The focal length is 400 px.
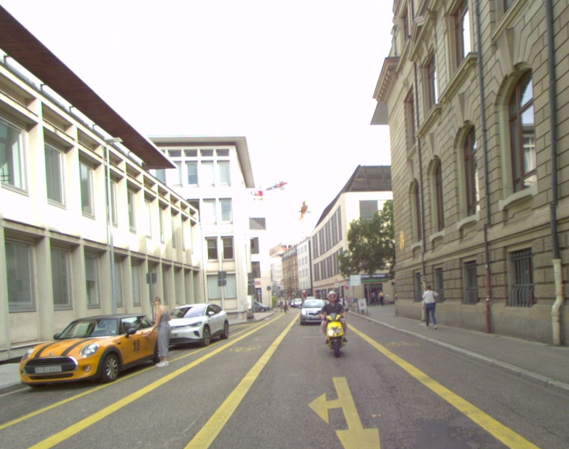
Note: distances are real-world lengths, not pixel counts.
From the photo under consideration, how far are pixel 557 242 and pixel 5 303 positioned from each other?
14.6 meters

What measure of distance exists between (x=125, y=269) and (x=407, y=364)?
49.0 ft

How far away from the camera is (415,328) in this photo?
655 inches

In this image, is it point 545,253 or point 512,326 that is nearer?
point 545,253

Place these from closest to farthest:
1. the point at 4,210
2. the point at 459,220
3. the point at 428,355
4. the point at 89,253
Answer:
the point at 428,355 < the point at 4,210 < the point at 459,220 < the point at 89,253

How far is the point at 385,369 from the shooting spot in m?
8.36

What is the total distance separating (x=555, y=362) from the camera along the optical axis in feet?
23.8

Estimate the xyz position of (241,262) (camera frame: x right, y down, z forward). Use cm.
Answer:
(-350, 333, 3419)

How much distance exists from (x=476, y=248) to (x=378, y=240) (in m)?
35.8

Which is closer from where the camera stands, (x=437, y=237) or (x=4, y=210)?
(x=4, y=210)

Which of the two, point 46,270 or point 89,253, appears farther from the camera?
point 89,253

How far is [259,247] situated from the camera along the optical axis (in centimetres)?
6761

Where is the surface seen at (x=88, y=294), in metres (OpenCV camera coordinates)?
(-8.15, 3.03, 17.44)

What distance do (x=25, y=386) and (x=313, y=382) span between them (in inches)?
219

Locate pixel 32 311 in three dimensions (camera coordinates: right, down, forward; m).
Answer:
(-7.95, 2.88, 13.31)

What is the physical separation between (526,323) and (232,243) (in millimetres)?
27280

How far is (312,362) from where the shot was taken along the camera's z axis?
9647 mm

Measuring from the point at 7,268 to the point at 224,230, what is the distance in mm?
21868

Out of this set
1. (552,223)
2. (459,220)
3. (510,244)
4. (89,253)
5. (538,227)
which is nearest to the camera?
(552,223)

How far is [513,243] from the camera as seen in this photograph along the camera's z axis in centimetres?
1083

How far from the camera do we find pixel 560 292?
836 cm

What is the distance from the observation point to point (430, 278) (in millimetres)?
18331

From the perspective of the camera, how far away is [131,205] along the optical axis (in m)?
21.9
